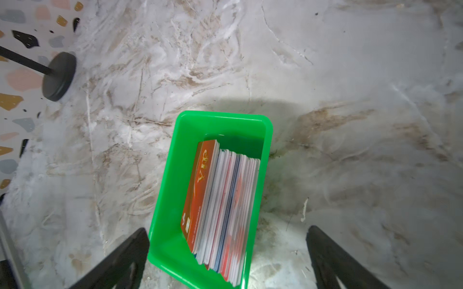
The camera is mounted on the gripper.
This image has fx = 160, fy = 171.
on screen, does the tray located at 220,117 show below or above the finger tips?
above
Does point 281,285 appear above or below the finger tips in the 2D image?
below
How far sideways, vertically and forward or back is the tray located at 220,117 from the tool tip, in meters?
left by 0.008, up by 0.043, forward by 0.074
